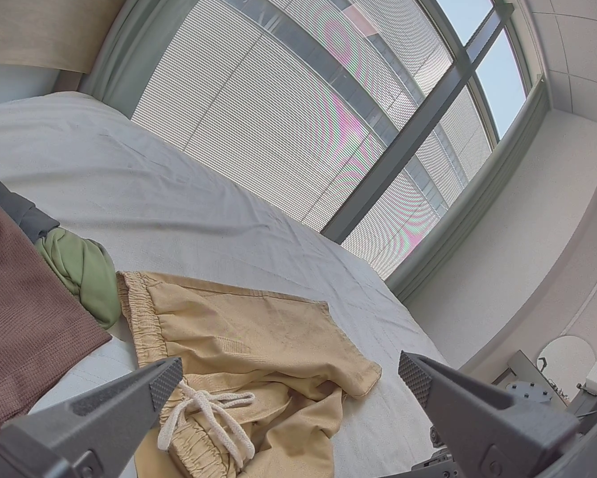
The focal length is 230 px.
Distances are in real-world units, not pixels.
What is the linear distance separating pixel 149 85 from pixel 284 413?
4.106 feet

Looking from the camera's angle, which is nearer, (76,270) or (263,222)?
(76,270)

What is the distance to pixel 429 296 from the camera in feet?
6.323

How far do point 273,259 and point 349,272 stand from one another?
566 millimetres

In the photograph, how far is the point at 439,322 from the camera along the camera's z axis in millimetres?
1760

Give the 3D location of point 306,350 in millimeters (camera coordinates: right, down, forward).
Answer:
(15, 201, 392)

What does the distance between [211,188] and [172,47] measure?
0.718 metres

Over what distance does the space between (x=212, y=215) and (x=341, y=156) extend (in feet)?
3.335

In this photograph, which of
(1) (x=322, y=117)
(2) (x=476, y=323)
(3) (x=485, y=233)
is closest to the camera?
(1) (x=322, y=117)

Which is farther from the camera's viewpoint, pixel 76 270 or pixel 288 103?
pixel 288 103

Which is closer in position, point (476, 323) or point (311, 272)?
point (311, 272)

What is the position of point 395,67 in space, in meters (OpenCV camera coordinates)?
(0.609, -1.058, 1.177)

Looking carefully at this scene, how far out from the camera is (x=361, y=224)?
155.9cm

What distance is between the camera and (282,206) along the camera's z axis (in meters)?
1.389

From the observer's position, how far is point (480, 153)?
1.710 meters

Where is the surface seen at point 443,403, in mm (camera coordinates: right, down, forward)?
(48, 53, 58)

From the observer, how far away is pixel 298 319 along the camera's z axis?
452mm

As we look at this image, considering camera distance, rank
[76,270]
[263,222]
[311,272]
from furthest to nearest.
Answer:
[263,222]
[311,272]
[76,270]

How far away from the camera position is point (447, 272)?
1.898m

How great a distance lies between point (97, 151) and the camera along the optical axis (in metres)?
0.423

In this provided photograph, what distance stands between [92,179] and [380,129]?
1.504 metres

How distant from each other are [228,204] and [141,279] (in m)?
0.533

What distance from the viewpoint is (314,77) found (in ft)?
3.502
